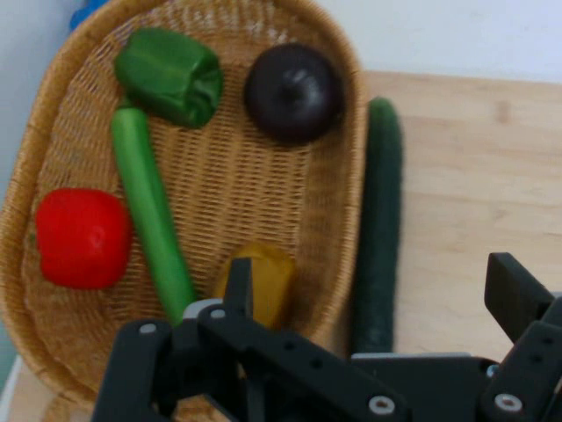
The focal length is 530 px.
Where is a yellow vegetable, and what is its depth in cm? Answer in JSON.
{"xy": [272, 264], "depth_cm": 38.8}
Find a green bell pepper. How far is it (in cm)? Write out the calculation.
Pixel: (170, 74)
Edge pixels: (125, 47), (218, 103)
Apparent span = √((218 - 125)² + (103 - 47)²) = 109 px
Actual span ≈ 9.0 cm
Depth = focal length × actual span / apparent span = 530 × 9.0 / 109 = 43.8 cm
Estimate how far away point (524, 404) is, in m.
0.09
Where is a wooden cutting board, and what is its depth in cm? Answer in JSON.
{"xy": [483, 171], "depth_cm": 45.4}
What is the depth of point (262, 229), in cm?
44.8
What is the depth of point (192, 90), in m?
0.45
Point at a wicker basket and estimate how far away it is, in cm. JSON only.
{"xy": [239, 188], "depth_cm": 46.3}
